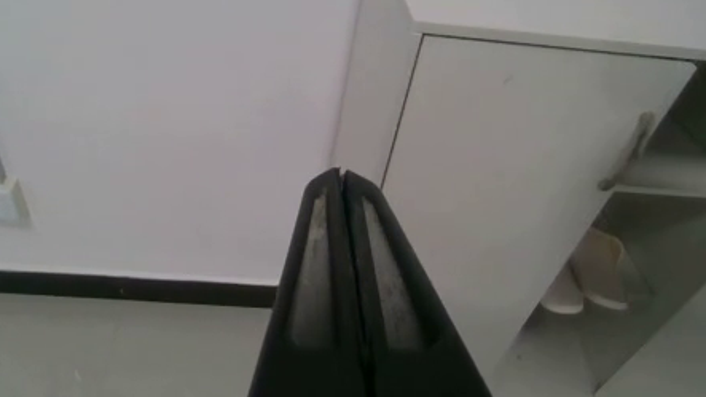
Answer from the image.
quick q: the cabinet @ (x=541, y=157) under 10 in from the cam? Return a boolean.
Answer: False
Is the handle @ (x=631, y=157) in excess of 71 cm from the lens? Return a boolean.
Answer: False
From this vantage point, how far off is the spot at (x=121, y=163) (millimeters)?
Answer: 780 mm.
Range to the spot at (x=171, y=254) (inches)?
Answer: 36.6 in.
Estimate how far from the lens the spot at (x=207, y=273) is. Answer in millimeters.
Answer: 970 mm.
